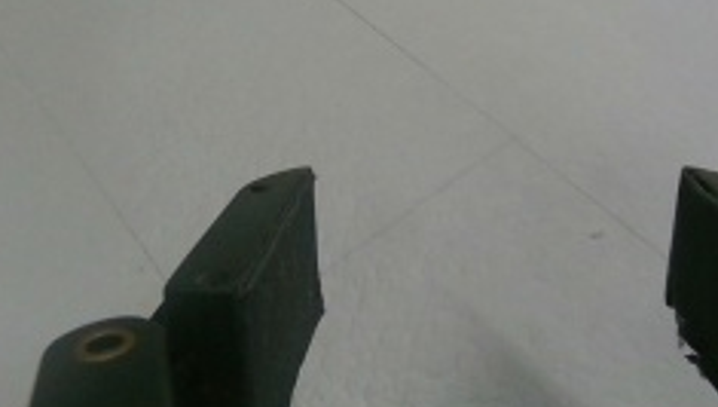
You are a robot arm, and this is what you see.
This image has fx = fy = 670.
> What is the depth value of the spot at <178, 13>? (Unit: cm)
around 21.7 cm
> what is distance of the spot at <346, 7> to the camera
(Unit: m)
around 0.214 m
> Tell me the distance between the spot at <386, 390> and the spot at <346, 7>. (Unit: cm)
around 12.7 cm
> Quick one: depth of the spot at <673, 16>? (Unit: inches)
around 7.9 in
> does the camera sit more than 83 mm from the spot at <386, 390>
yes
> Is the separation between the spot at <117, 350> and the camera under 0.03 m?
no
